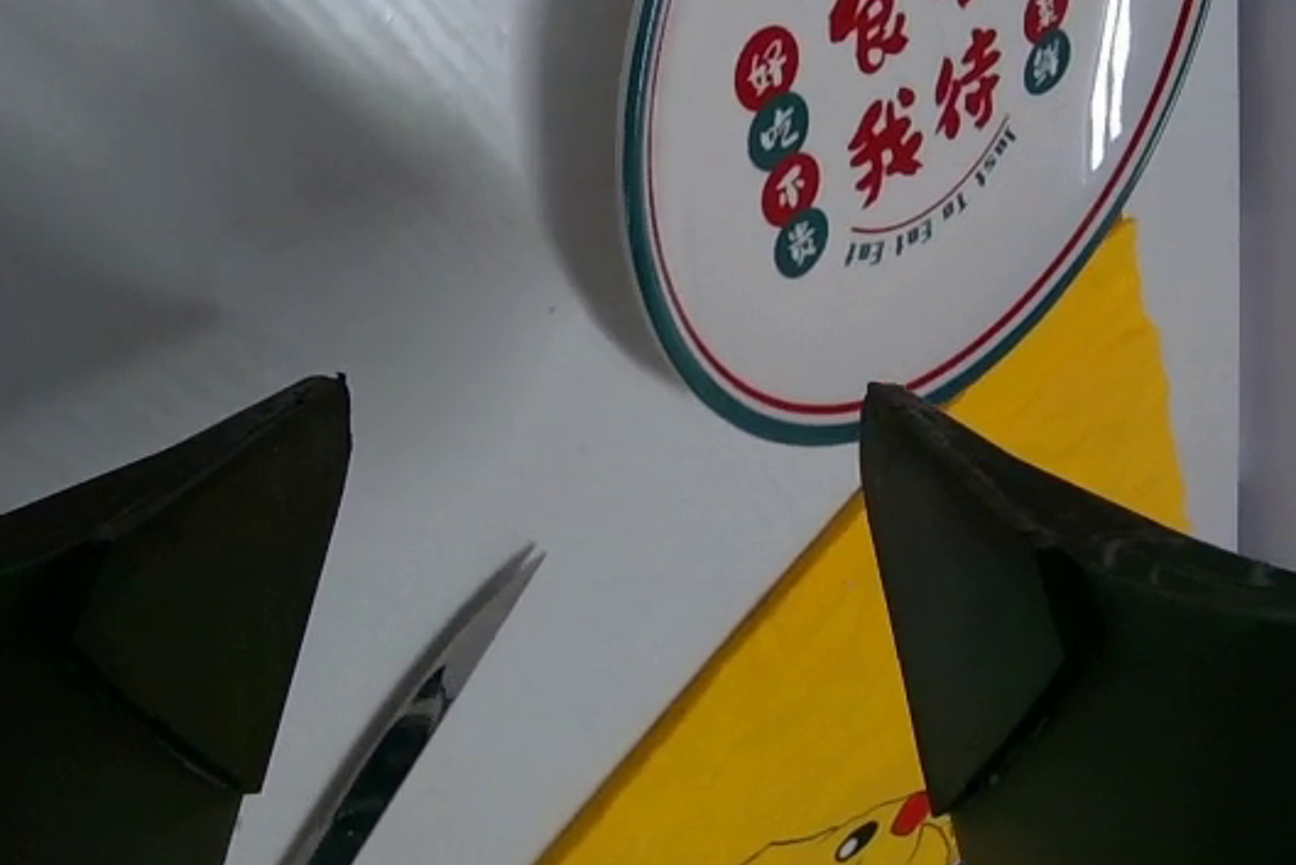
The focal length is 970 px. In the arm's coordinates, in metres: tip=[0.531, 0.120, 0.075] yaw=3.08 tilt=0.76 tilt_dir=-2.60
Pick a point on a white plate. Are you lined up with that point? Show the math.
White plate: at (946, 42)
Going straight down, the gripper lands at: (443, 285)
Gap right in the image ≈ 0.142 m
Gap up in the image ≈ 0.028 m
Image right, in the arm's axes = (cos(yaw), sin(yaw)) = (cos(3.08), sin(3.08)) = (-0.998, 0.062)
Image up, in the arm's axes = (-sin(yaw), cos(yaw)) = (-0.062, -0.998)
Move = gap right × image right + gap up × image up = 0.142 × (-0.998, 0.062) + 0.028 × (-0.062, -0.998) = (-0.143, -0.019) m
New position = tip + move = (0.531, 0.120) + (-0.143, -0.019) = (0.388, 0.101) m
Distance to move = √((-0.143)² + (-0.019)²) = 0.144 m
Lined up (within 0.02 m)? 0.144 ≥ 0.02, so no
